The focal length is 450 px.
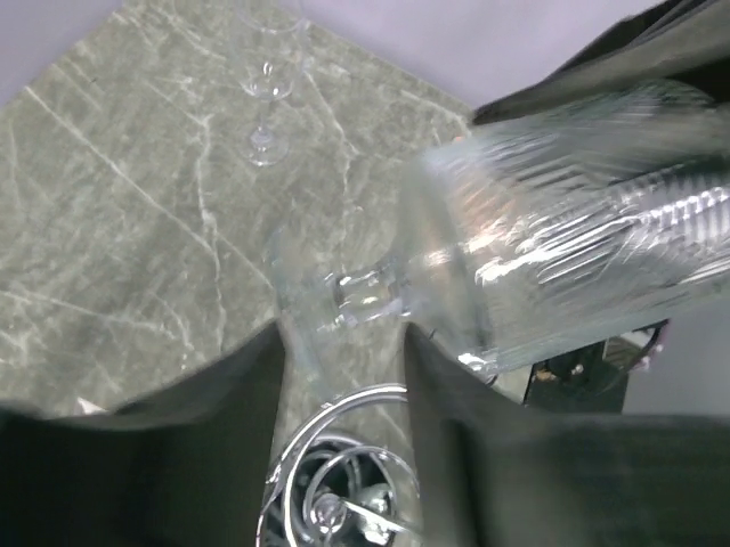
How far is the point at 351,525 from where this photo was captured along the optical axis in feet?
1.390

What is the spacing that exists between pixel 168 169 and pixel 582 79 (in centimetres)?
51.8

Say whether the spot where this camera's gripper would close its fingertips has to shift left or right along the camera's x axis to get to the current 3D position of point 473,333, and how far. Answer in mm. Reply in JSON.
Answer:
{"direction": "right", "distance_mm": 34}

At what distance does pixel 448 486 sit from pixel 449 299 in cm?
5.2

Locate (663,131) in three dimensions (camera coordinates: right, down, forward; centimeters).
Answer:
(7.6, -3.7, 11.1)

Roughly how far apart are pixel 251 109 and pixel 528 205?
0.560 m

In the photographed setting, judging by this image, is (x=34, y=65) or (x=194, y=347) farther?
(x=34, y=65)

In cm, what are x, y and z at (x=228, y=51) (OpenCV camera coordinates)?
(-19.0, -31.7, 62.4)

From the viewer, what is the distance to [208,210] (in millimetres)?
527

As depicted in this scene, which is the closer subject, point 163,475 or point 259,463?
point 163,475

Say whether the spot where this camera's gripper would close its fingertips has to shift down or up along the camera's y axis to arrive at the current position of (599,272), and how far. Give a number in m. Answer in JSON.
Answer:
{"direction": "up", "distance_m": 0.019}

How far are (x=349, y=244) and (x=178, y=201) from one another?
0.208 meters

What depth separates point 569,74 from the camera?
0.115m

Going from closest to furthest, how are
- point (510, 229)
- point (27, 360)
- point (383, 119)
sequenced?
point (510, 229) → point (27, 360) → point (383, 119)

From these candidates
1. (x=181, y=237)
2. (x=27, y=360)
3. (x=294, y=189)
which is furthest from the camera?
(x=294, y=189)

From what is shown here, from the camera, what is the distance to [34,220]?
47.6 cm

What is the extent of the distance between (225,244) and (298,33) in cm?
36.6

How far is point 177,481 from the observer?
6.5cm

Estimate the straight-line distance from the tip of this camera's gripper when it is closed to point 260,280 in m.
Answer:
0.378

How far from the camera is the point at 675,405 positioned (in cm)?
57.2

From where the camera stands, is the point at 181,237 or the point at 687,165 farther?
the point at 181,237

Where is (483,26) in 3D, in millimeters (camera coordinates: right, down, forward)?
(169, -353, 624)

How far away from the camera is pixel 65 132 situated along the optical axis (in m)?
0.521

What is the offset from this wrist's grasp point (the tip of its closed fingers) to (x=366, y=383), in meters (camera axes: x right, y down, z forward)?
(0.009, 0.101, 0.345)

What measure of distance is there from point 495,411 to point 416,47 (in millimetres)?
725

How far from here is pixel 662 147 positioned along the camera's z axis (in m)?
0.111

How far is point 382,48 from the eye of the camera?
0.700 metres
